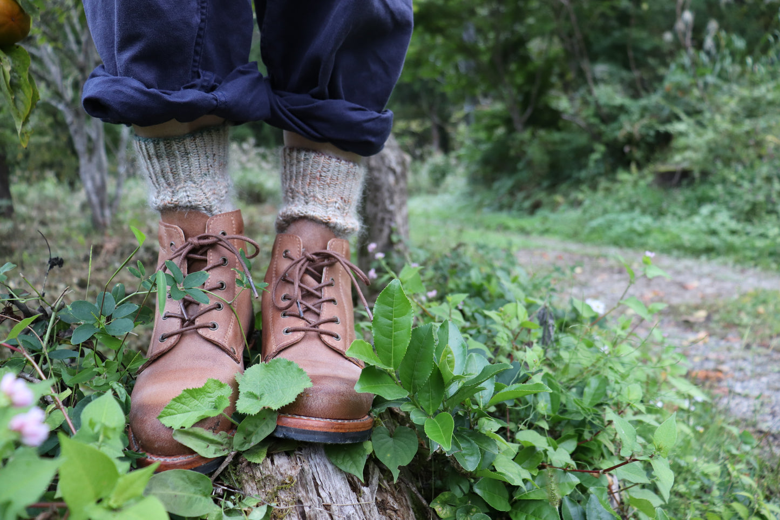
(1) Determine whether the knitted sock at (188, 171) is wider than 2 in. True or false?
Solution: True.
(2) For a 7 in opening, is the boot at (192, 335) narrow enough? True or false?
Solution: True.
